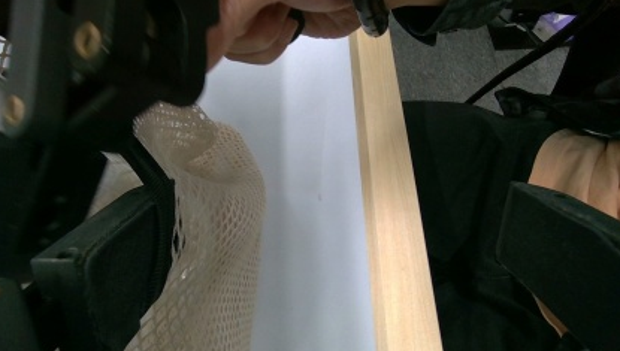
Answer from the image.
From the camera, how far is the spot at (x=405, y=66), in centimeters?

Close to 110.4 centimeters.

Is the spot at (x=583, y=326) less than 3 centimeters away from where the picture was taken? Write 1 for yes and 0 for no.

0

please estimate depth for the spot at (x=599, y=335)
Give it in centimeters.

The spot at (x=599, y=335) sits about 7.5 centimeters away.

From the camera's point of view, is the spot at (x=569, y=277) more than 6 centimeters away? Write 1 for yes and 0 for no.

1

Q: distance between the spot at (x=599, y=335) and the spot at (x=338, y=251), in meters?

Around 0.196 meters.

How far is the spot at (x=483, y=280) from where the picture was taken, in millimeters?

I'd estimate 377 millimeters.

